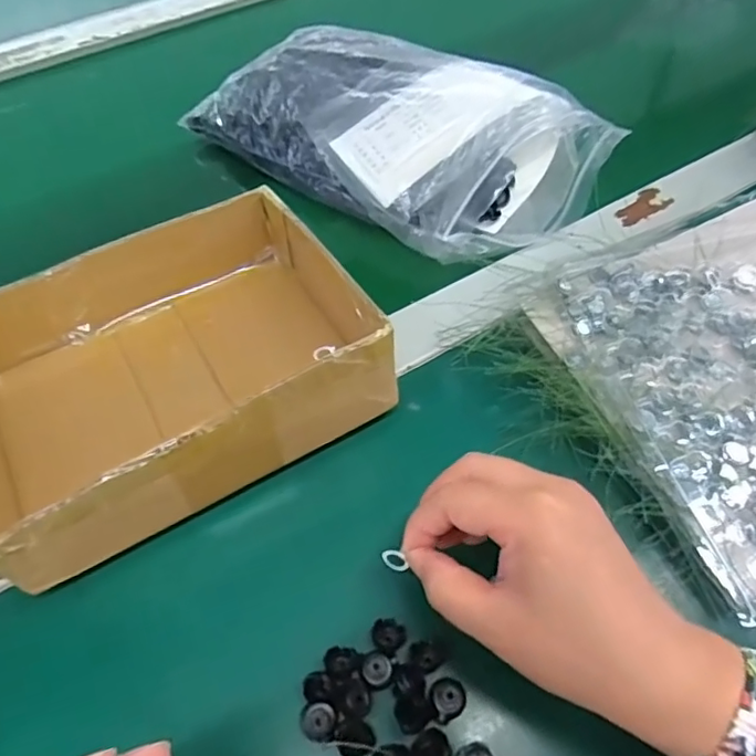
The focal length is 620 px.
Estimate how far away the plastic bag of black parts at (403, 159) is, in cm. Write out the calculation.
Edges: (263, 54), (582, 216)
Physical size ≈ 25.8 cm
Size in pixels = √((582 − 263)² + (216 − 54)²) = 358 px
Distance from the camera = focal length × physical size ÷ size in pixels = 620 × 25.8 ÷ 358 = 44.7 cm
